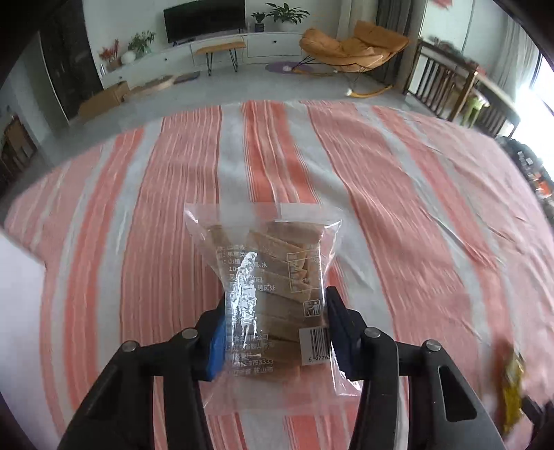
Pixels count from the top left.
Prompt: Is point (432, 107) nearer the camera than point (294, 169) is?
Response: No

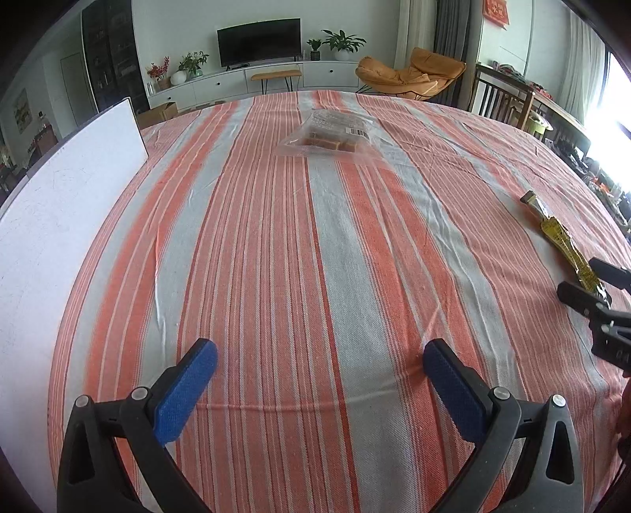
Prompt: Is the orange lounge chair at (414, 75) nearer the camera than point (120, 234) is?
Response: No

